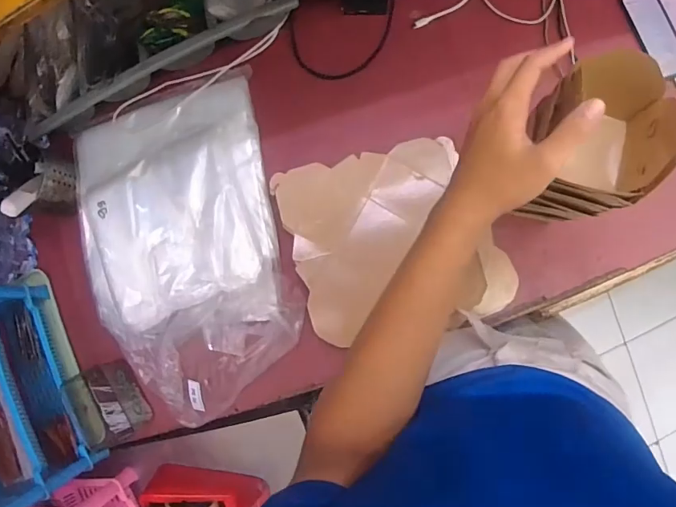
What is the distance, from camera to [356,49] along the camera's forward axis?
0.689 m

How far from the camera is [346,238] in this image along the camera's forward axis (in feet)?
2.167

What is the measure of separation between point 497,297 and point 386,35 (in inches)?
16.34

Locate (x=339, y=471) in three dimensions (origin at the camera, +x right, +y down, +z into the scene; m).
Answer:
(-0.010, 0.174, 0.373)

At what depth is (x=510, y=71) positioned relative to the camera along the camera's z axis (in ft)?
1.157

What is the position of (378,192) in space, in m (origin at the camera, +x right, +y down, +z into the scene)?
(0.054, -0.081, 0.658)

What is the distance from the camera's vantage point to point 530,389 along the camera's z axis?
1.312ft

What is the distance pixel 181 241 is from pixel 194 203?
0.057 m

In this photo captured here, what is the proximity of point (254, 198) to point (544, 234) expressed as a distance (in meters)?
0.411

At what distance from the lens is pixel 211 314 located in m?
0.714

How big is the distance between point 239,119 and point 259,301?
25.6 centimetres

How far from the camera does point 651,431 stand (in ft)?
4.249

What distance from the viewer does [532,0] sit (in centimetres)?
66.6

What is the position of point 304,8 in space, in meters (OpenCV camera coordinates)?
(-0.073, -0.372, 0.708)

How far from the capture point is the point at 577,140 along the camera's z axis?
1.011ft

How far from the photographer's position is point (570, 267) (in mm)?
645

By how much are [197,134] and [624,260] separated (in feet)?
2.174
